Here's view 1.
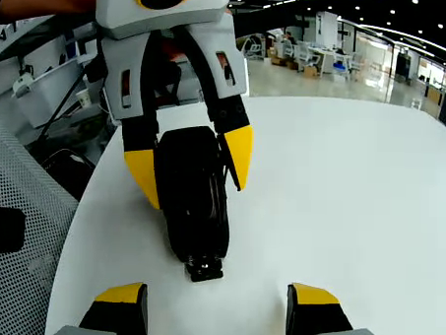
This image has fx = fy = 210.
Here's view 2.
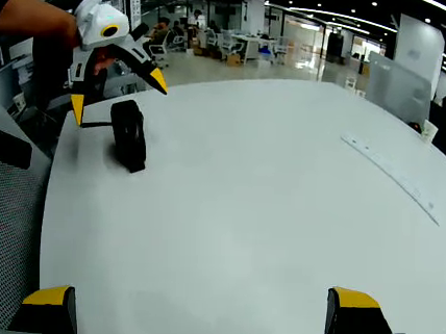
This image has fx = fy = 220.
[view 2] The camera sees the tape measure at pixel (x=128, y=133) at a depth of 0.301 metres.
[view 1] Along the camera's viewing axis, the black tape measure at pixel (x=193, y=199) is 0.124 metres out.
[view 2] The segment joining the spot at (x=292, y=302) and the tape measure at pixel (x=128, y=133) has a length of 0.299 metres.
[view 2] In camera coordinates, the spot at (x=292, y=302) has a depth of 0.170 metres.
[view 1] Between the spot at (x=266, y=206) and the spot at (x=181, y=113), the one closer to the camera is the spot at (x=266, y=206).
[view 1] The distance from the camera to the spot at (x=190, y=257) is 0.139 metres.
